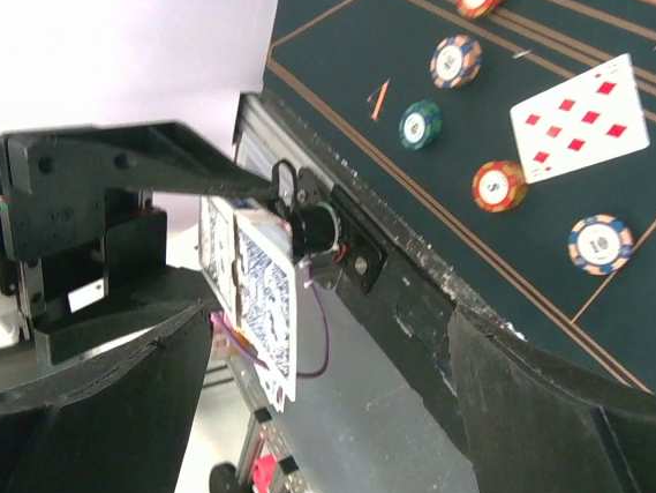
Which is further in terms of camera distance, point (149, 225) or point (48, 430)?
point (149, 225)

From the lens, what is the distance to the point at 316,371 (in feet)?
2.289

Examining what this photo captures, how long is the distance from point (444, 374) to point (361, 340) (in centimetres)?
14.2

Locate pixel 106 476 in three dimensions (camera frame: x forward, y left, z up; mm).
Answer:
(81, 40, -41)

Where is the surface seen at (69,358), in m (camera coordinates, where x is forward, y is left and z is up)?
(0.236, 0.136, -0.059)

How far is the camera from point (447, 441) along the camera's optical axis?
47.9 cm

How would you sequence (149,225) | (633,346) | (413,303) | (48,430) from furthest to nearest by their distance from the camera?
(413,303) > (633,346) > (149,225) > (48,430)

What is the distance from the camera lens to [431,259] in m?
0.465

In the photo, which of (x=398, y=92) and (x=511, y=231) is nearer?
(x=511, y=231)

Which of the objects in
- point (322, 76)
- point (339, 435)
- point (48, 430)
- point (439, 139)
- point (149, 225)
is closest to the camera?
point (48, 430)

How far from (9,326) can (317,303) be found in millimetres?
453

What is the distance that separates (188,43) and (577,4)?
0.519 m

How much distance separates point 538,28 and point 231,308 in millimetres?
303

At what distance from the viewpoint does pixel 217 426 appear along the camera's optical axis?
2.296m

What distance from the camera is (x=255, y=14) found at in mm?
669

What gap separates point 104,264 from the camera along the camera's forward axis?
250 millimetres

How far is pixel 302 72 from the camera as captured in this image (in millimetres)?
607

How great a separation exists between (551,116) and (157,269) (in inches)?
11.88

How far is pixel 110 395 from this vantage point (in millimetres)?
82

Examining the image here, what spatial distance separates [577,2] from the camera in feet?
1.025

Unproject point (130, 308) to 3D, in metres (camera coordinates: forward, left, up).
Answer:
(0.250, 0.109, -0.035)

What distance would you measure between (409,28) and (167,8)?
353mm

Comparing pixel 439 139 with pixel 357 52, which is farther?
pixel 357 52
